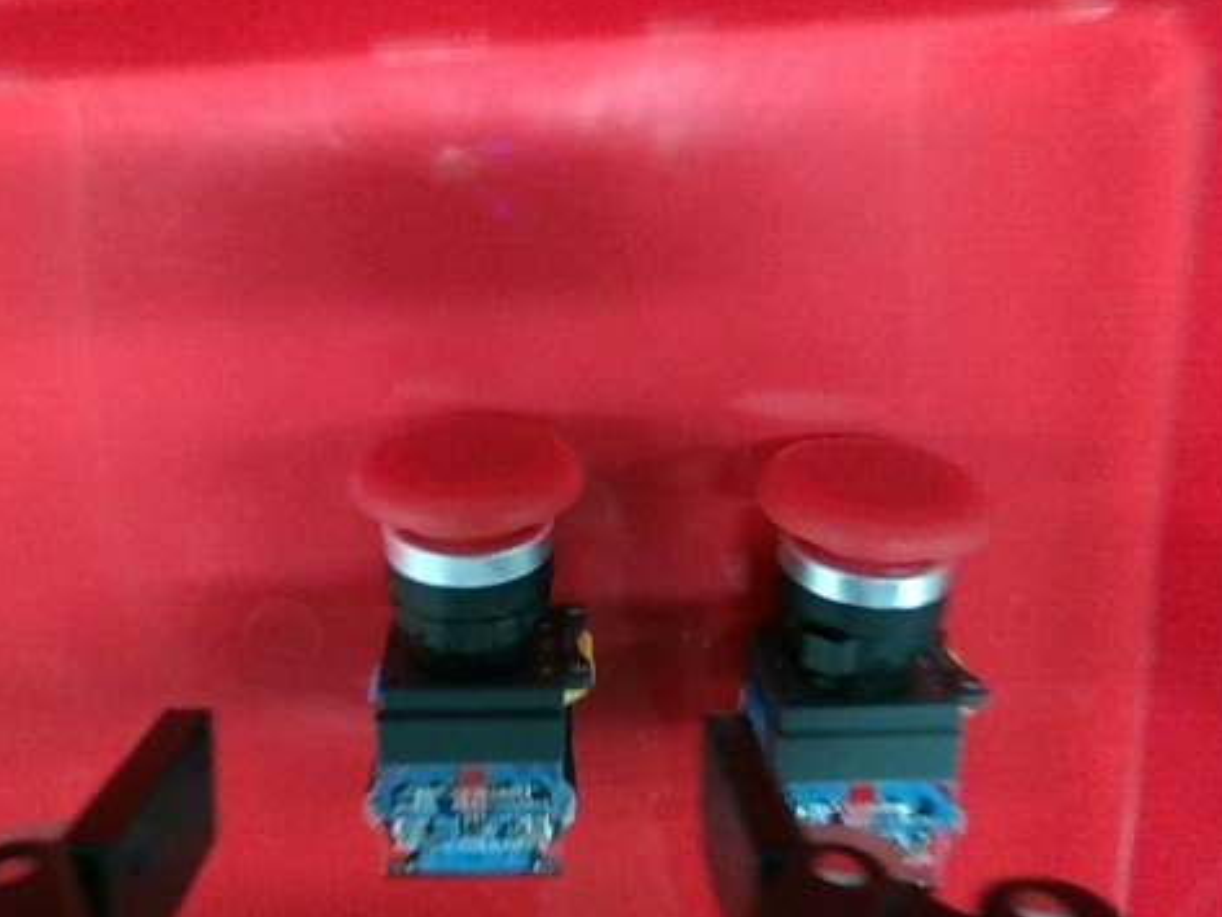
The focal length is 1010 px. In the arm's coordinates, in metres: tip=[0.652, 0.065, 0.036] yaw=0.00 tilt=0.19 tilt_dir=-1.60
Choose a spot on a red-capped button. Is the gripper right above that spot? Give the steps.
Red-capped button: at (451, 475)
Going straight down, the gripper lands at: (459, 726)
Offset right in the image ≈ -0.001 m
Offset up in the image ≈ 0.040 m
Image right, in the arm's axes = (cos(yaw), sin(yaw)) = (cos(0.00), sin(0.00)) = (1.000, 0.000)
Image up, in the arm's axes = (-sin(yaw), cos(yaw)) = (0.000, 1.000)
Move = offset right · image right + offset up · image up = -0.001 · (1.000, 0.000) + 0.040 · (0.000, 1.000) = (-0.001, 0.040) m
Goal = tip + move = (0.652, 0.065) + (-0.001, 0.040) = (0.651, 0.105) m
Length of the move = √((-0.001)² + 0.040²) = 0.040 m
Lined up (within 0.02 m)? 0.040 ≥ 0.02, so no
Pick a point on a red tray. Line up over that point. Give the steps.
Red tray: at (102, 200)
Going straight down, the gripper lands at: (459, 726)
Offset right in the image ≈ -0.062 m
Offset up in the image ≈ 0.087 m
Image right, in the arm's axes = (cos(yaw), sin(yaw)) = (cos(0.00), sin(0.00)) = (1.000, 0.000)
Image up, in the arm's axes = (-sin(yaw), cos(yaw)) = (0.000, 1.000)
Move = offset right · image right + offset up · image up = -0.062 · (1.000, 0.000) + 0.087 · (0.000, 1.000) = (-0.062, 0.087) m
Goal = tip + move = (0.652, 0.065) + (-0.062, 0.087) = (0.590, 0.152) m
Length of the move = √((-0.062)² + 0.087²) = 0.107 m
Lined up before the move (within 0.02 m)? 0.107 ≥ 0.02, so no
